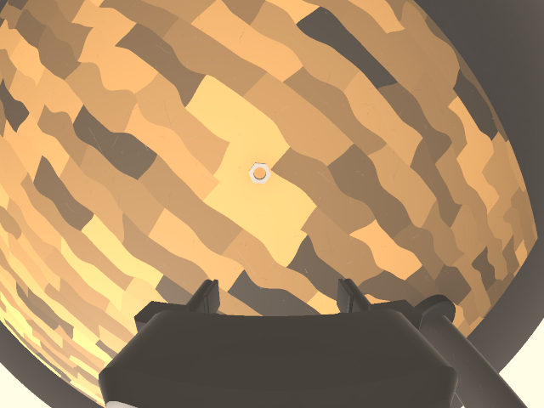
the nut near (262, 179) or the spot at pixel (462, 19) in front: The nut near (262, 179).
the spot at pixel (62, 348) vs the spot at pixel (310, 170) nearer camera: The spot at pixel (310, 170).
camera proximity the spot at pixel (495, 336) vs the spot at pixel (113, 255): The spot at pixel (113, 255).
sensor-to-spot at pixel (521, 272) distance: 122.8 centimeters.
distance from camera to the spot at pixel (184, 231): 21.1 centimeters.
3D dist the spot at pixel (521, 272) to the nut near (262, 179): 247.9 centimeters.
